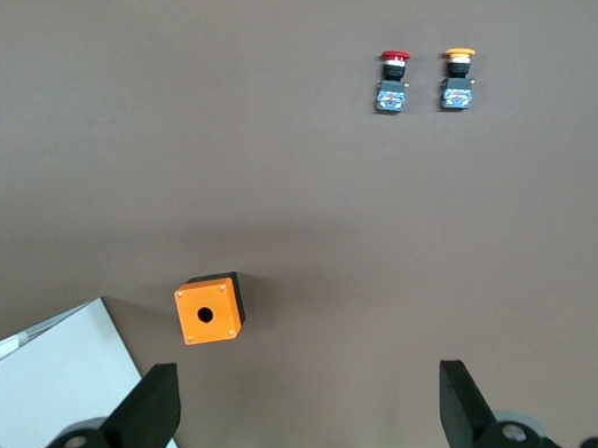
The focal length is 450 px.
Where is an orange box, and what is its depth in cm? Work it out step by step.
Location: (210, 304)
Edge pixels: (179, 314), (242, 303)
Span in pixels = √((242 − 179)² + (314 − 303)²) = 64 px
Physical span ≈ 8.6 cm
Distance from the camera = focal length × physical span / span in pixels = 450 × 8.6 / 64 = 60.5 cm
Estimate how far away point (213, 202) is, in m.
0.641
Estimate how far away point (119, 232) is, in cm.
65.1
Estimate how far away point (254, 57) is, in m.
0.611
